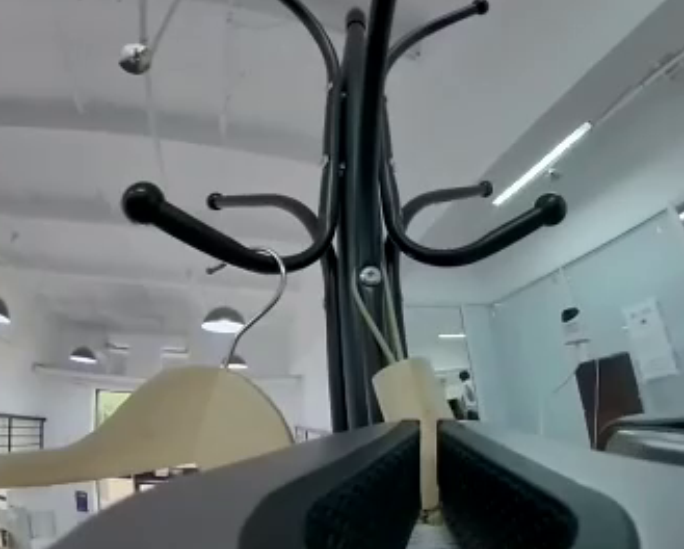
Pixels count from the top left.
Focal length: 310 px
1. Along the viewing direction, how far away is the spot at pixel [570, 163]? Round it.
I'd say 2.5 metres.
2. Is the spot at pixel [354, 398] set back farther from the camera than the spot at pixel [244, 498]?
Yes
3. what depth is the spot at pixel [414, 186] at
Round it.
1.9 metres, roughly.
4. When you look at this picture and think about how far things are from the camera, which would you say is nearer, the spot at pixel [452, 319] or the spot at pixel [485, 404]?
Looks like the spot at pixel [485, 404].
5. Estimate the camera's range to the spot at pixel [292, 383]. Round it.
Approximately 6.1 metres.
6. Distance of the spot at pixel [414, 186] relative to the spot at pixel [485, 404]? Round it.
I'd say 2.8 metres.
